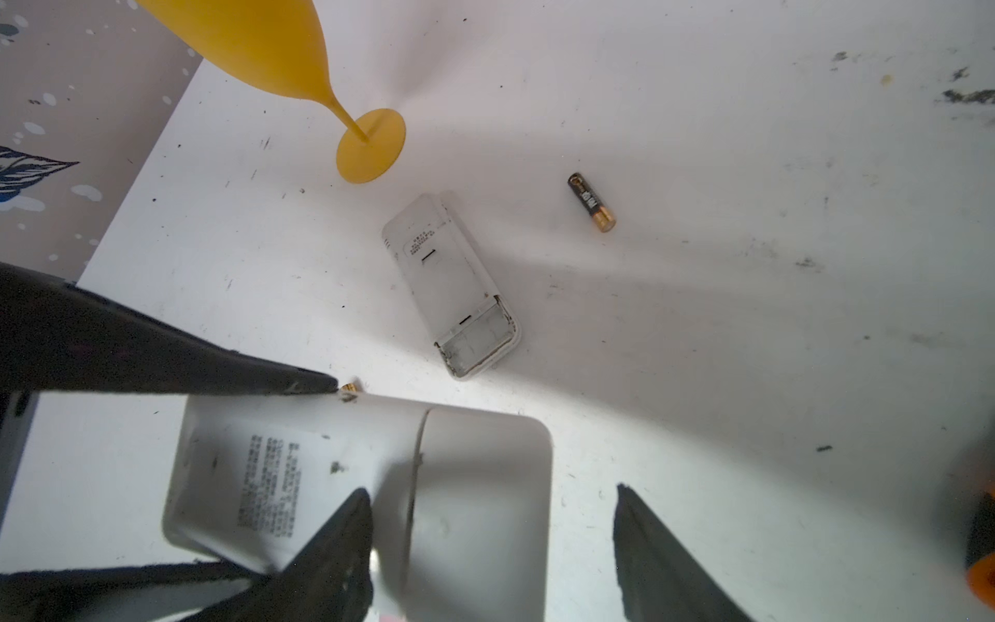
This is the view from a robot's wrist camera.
**The thin white cover width? Round it. Tell me briefly.**
Just about 5cm.

**hey which is further back, the glossy yellow goblet or the thin white cover
Tell me briefly.**
Probably the glossy yellow goblet.

**Determine the distance from the glossy yellow goblet at pixel (x=371, y=145) to the thin white cover at pixel (x=452, y=285). Round it. Tell me briefly.**
Approximately 17cm.

**Could you tell me how long the thin white cover is in the real world? Round it. Tell me briefly.**
About 13cm.

